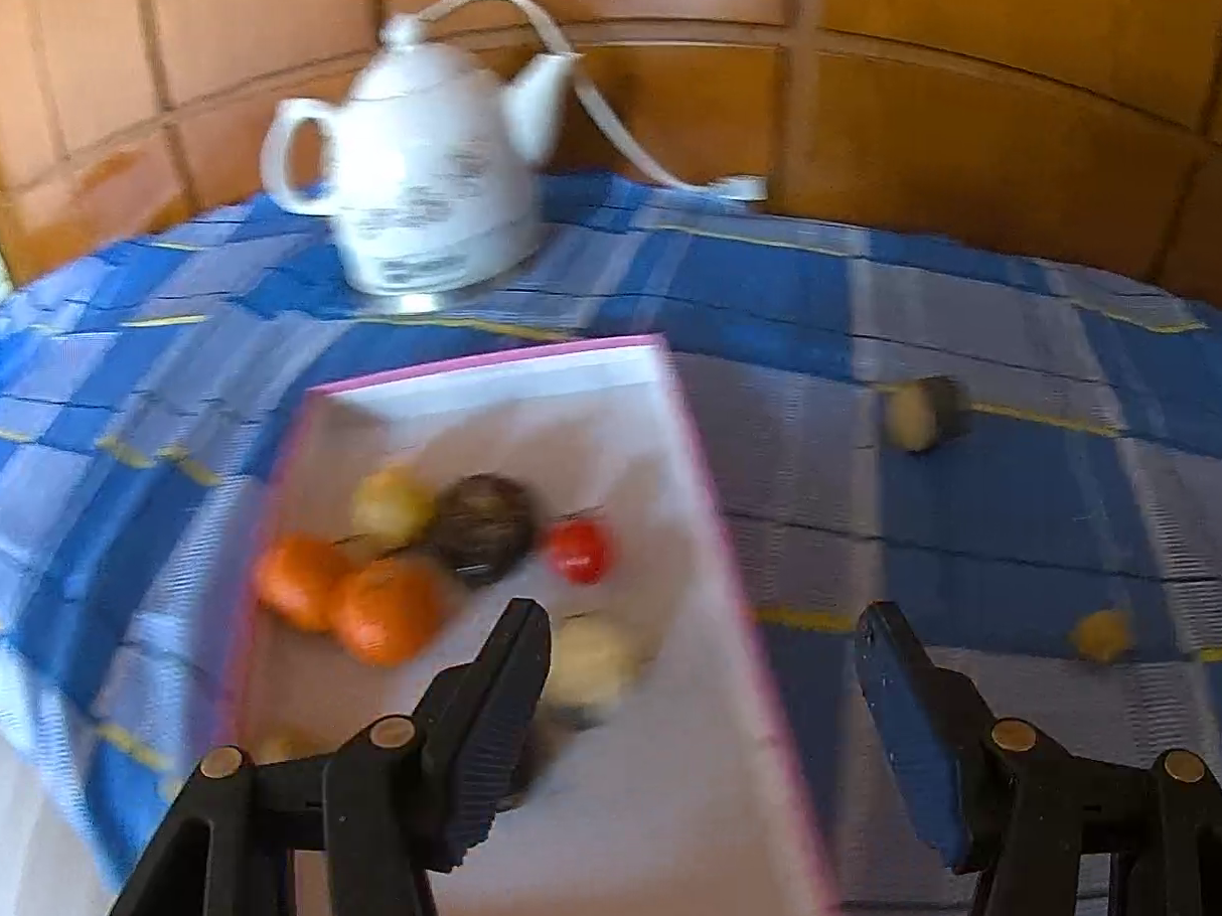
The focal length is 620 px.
If a finger tracing straight across the picture must touch the small yellow fruit at (x=1102, y=635) before the white kettle, does it start from the right or left?
right
If this scene were split into depth-ordered layers for compositing, would the layer for the dark round fruit at (x=485, y=526) sit below the layer for the white kettle?
no
To bring the camera into contact with one of the dark round fruit at (x=485, y=526) or the white kettle, which needs more travel?
the white kettle
If the yellowish fruit at (x=391, y=508) were moved to the other side of the small yellow fruit at (x=1102, y=635), which way would it travel in the picture, right or left?
right
